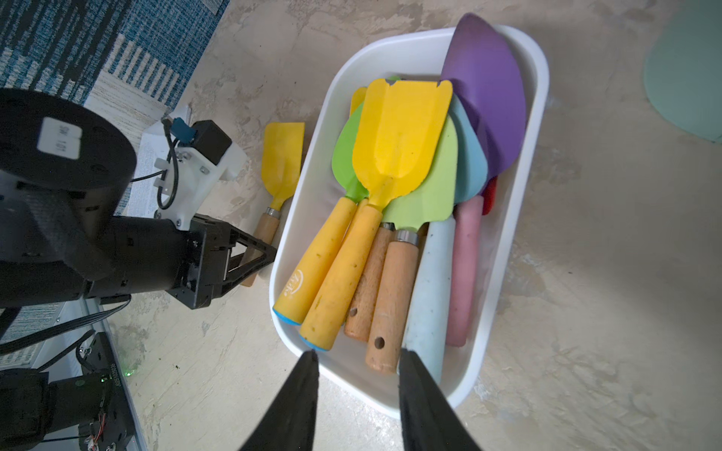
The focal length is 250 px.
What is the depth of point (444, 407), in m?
0.07
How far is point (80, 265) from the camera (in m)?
0.15
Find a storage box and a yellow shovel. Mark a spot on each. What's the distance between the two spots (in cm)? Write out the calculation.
Storage box: at (410, 57), depth ≈ 21.3 cm
Yellow shovel: at (284, 133), depth ≈ 31.5 cm
Offset across the image ≈ 13.7 cm
Depth offset = 31.5 − 21.3 = 10.2 cm
Total distance = √(offset across the image² + depth offset²) = √(13.7² + 10.2²) = 17.1 cm
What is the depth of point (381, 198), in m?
0.20
